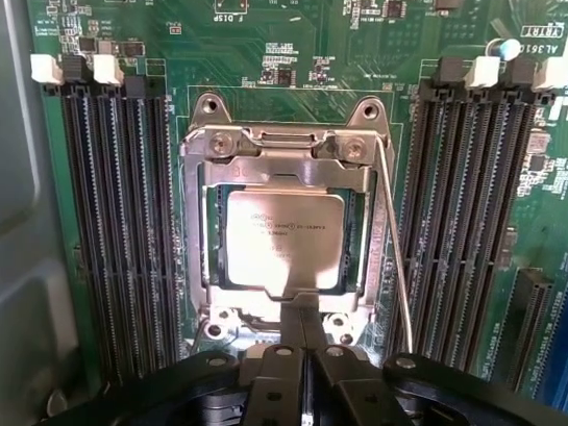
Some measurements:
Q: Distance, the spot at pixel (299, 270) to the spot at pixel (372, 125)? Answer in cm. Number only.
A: 5.9
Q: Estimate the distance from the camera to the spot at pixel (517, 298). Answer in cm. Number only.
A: 16.3
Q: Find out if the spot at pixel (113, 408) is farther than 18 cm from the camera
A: no
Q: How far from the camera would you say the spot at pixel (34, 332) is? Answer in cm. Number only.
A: 15.7
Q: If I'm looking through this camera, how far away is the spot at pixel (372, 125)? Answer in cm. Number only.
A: 14.3
